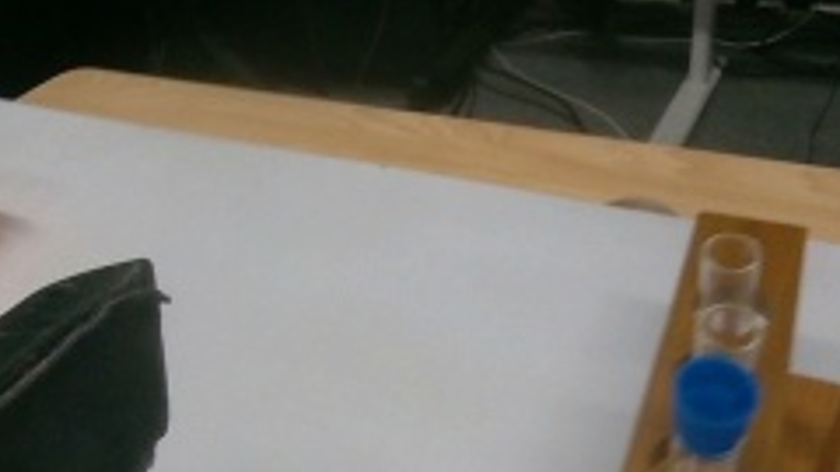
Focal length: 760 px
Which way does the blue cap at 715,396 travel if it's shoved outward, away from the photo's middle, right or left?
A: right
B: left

A

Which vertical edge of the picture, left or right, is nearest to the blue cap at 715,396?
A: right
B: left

A

